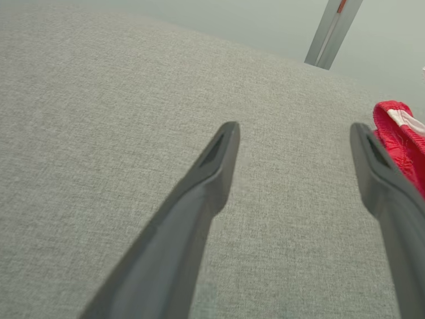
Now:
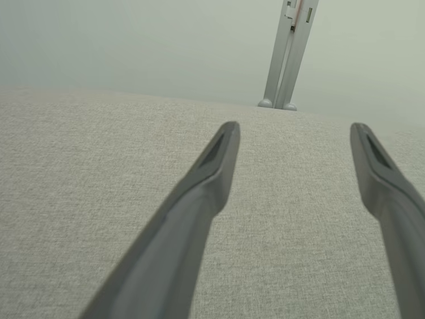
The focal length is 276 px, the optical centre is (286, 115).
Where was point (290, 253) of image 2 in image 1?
[333, 172]
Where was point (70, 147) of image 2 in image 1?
[151, 57]
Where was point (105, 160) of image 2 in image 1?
[181, 73]
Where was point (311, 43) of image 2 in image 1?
[361, 13]
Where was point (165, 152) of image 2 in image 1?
[230, 77]
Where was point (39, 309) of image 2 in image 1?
[137, 165]
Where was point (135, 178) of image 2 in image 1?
[206, 90]
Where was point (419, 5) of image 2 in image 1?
out of view
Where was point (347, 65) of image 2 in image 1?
[392, 40]
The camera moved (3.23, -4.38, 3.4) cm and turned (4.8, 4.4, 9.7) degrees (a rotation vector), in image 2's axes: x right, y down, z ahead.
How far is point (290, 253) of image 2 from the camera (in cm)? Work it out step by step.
Match in image 1: (333, 172)
Lens distortion: small
Corrected for the turn = (333, 172) rotated by (-4.8, -4.4, -9.7) degrees = (323, 189)
Parallax in y = 189 - 253 = -64 px
Pixels from centre = 189 - 115 = 74 px
Depth = (focal length * move down - pixels from centre * move ahead) / parallax = (276 * (-4.38) - 74 * 3.4) / (-64) = (-1208.88 - 251.6) / (-64) = -1460.48 / (-64) = 22.8 cm
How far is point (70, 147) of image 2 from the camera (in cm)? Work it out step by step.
Match in image 1: (151, 57)
Lens distortion: too large to triangulate
Estimated depth: about 26.9 cm
